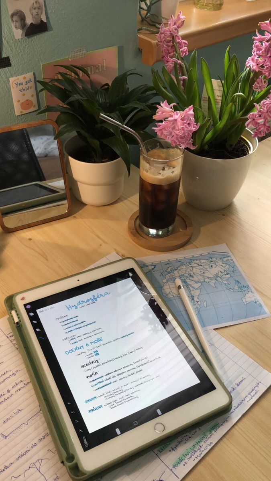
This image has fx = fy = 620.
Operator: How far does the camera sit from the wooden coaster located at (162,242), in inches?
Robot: 40.3 inches.
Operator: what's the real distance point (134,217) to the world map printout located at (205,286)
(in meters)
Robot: 0.193 meters.
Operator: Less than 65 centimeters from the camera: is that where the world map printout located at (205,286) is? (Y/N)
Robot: N.
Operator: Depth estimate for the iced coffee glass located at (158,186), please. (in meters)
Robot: 0.980 meters.
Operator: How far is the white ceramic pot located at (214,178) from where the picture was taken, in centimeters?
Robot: 103.6 centimeters.
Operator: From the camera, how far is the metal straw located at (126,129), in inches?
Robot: 36.8 inches.
